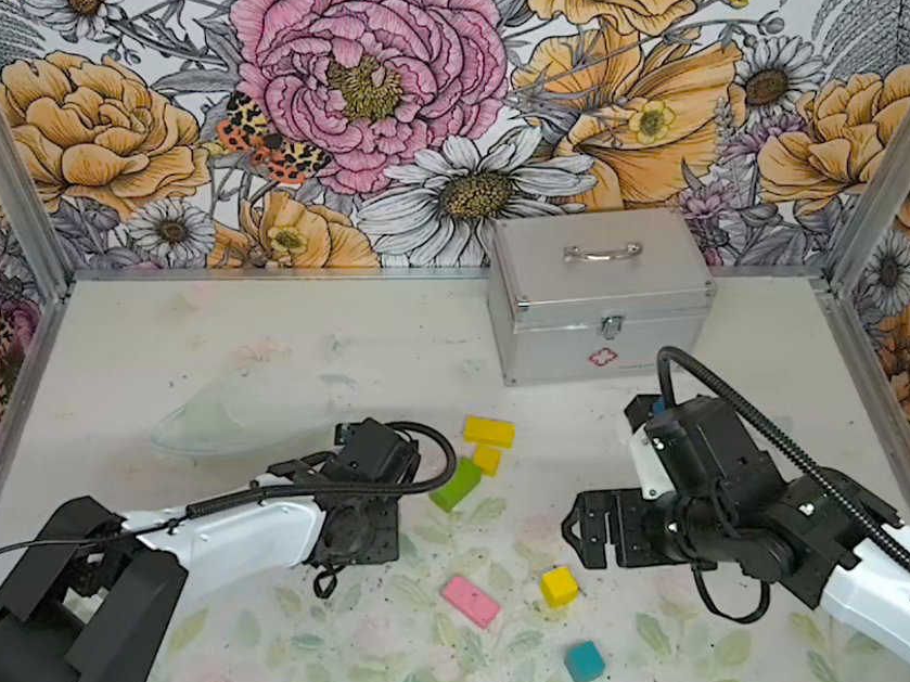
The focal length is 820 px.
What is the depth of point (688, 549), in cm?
65.4
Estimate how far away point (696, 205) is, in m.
1.189
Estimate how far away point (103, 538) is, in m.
0.517
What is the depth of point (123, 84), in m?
1.035
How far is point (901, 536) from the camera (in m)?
0.521
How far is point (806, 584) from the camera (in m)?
0.538
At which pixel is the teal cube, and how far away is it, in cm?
(585, 661), 86.3 cm
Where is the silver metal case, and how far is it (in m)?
(596, 295), 1.017 m
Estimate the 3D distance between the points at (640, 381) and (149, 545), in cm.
77.5
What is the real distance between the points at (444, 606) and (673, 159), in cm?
66.2
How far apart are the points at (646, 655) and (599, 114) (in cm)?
66.1
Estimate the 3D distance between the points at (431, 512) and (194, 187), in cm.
56.7
